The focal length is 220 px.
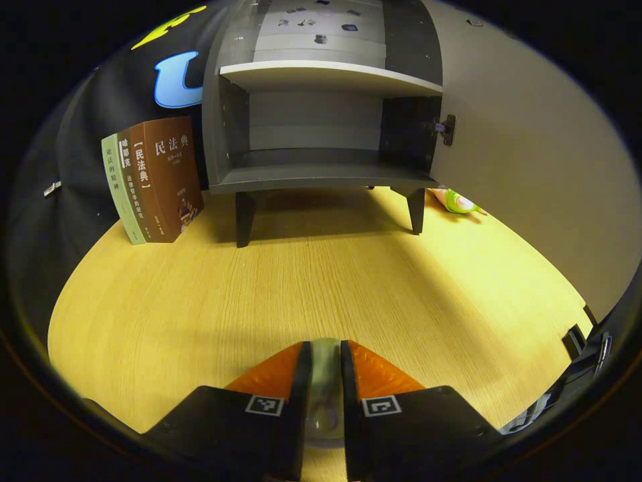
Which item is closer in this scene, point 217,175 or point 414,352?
point 414,352

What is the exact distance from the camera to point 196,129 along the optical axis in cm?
49.8

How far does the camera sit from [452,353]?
0.601 feet

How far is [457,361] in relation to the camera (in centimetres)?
17.2

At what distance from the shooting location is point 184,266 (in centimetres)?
30.6

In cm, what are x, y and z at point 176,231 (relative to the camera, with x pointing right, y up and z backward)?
(-30.1, 2.4, -37.4)

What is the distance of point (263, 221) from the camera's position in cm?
42.3

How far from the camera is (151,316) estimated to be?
0.21 metres

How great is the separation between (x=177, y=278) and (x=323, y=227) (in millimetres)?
283

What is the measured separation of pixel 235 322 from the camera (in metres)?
0.23

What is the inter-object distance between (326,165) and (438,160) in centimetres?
18.8

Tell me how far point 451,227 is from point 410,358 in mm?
358

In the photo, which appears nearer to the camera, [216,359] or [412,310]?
[216,359]

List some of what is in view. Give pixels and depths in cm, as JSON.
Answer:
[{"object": "bench", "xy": [300, 281], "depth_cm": 28.9}, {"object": "cabinet", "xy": [320, 127], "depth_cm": 45.5}]

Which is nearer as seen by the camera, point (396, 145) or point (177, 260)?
point (177, 260)

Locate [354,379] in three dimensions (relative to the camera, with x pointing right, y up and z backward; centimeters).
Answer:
(1.7, -8.3, -9.0)

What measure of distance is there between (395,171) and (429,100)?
0.18 m

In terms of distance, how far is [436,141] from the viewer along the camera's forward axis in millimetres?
285
